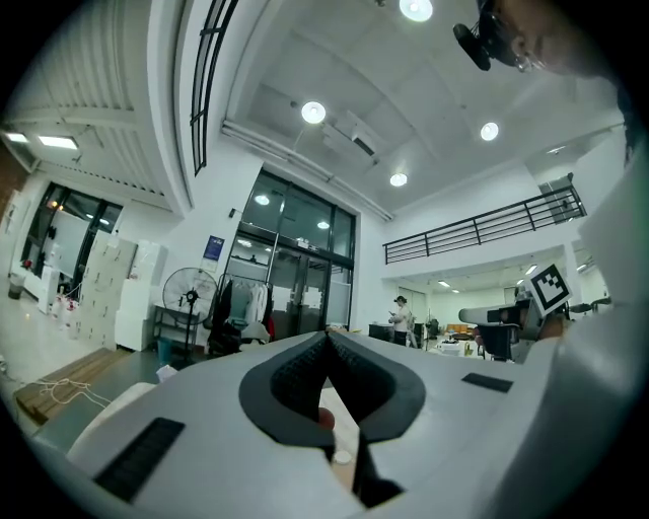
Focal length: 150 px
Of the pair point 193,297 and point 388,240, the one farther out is point 388,240.
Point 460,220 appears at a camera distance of 12.1 feet.
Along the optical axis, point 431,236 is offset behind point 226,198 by 4.8 feet.
